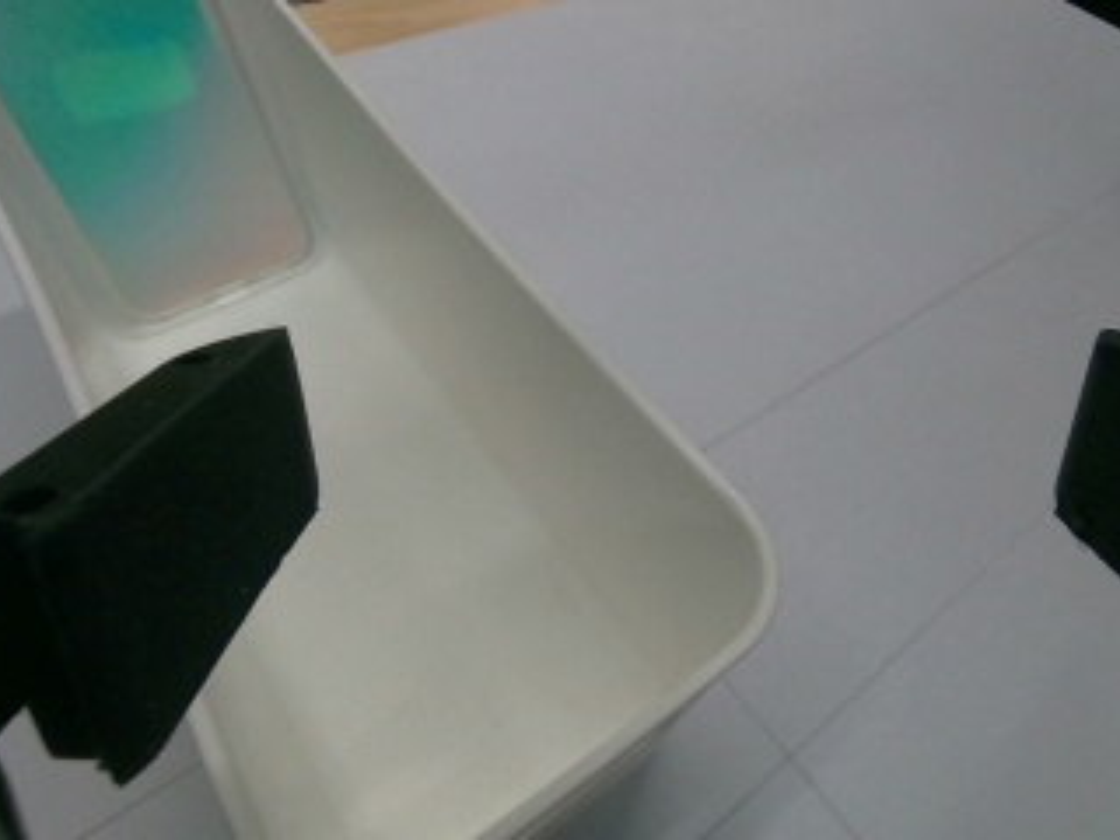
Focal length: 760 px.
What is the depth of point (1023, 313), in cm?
34.0
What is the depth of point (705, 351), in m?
0.303
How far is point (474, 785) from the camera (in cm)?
19.8
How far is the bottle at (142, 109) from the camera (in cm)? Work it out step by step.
Actual span ≈ 7.2 cm
Edge pixels: (47, 175), (228, 50)
Apparent span = sqrt((228 - 47)^2 + (175 - 50)^2) = 220 px
Depth = focal length * actual span / apparent span = 760 * 7.2 / 220 = 24.9 cm
